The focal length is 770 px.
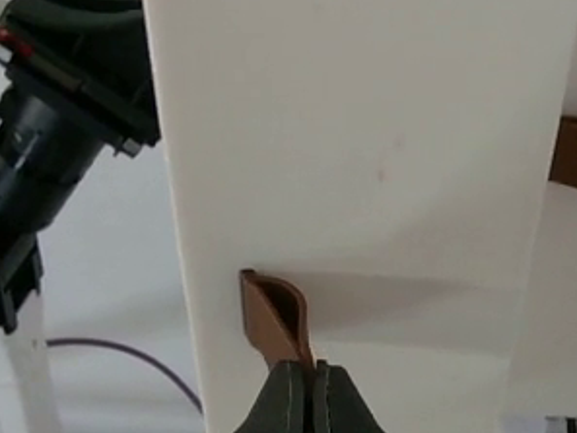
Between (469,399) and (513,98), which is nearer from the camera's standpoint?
(513,98)

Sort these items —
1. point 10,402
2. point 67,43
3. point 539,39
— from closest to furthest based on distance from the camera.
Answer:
point 539,39 → point 67,43 → point 10,402

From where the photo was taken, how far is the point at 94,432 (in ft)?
3.391

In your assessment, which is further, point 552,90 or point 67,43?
point 67,43

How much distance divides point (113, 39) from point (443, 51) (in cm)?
30.5

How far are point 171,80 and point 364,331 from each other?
0.074m

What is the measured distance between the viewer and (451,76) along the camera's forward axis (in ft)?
0.463

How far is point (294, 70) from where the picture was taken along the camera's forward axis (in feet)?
0.471

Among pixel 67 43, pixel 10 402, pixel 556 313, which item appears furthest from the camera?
pixel 10 402

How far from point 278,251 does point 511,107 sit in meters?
0.057

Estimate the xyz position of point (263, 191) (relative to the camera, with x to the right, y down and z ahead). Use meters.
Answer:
(-0.005, -0.005, 0.159)

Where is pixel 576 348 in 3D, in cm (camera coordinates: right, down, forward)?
(10.6, 4.9, 27.5)

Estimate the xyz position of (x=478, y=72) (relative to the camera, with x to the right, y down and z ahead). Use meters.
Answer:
(0.035, -0.026, 0.140)

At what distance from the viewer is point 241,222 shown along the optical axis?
16.4 cm

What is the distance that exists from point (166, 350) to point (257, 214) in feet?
2.591

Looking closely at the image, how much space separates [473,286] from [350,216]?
0.033 meters

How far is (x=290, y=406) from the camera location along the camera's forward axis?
0.112 m

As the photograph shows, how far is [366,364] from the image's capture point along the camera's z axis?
18.6 cm

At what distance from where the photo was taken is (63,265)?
866mm

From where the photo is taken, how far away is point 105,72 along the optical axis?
416mm

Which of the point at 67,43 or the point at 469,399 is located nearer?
the point at 469,399

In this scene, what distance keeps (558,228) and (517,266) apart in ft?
0.300

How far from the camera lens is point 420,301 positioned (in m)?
0.173
